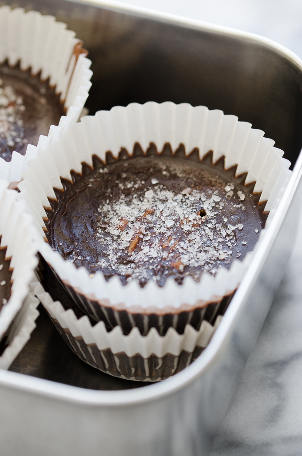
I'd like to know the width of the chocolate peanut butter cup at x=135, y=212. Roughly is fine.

approx. 0.07 metres

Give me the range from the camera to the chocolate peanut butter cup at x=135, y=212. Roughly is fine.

approx. 0.18 metres

